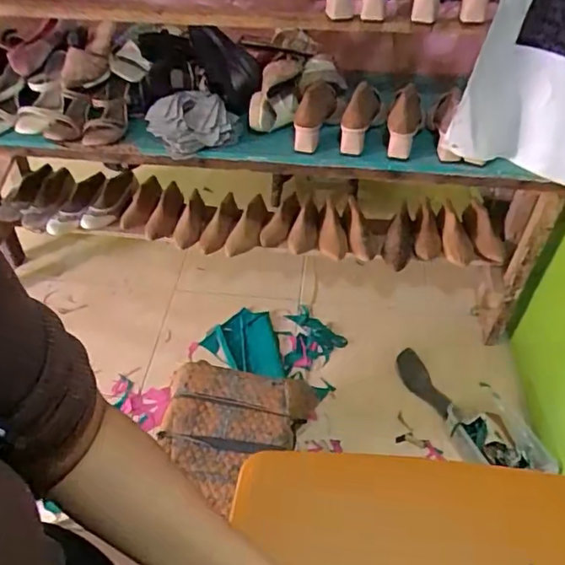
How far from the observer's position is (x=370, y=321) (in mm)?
1615

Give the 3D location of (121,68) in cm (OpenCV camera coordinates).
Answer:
(-38.4, -50.9, 130.3)

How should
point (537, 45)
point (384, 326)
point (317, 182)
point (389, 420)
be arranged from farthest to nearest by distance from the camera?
1. point (317, 182)
2. point (384, 326)
3. point (389, 420)
4. point (537, 45)

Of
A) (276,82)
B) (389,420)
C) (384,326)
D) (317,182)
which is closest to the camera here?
(276,82)

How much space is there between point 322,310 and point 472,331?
0.459m

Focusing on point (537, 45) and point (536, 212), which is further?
point (536, 212)

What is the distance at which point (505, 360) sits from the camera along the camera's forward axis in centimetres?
160.0

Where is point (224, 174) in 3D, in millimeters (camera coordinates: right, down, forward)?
(-206, -386, 1949)

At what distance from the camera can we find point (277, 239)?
4.959 ft

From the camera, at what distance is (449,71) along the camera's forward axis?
1.438 meters

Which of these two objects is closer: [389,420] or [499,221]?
[389,420]

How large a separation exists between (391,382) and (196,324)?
1.887 feet

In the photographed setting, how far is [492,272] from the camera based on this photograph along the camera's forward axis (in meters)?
1.481

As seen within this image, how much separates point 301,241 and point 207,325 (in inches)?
14.45

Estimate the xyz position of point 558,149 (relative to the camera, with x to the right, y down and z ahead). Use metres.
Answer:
(0.546, -0.263, 1.082)

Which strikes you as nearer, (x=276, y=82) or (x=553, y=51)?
(x=553, y=51)

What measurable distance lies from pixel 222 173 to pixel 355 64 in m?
0.637

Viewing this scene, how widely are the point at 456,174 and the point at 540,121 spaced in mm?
190

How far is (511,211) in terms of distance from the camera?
4.813ft

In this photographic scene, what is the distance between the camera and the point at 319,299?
166.8cm

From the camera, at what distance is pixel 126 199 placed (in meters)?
1.558

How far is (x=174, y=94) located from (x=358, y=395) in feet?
2.896

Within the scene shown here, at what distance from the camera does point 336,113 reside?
124.4 cm
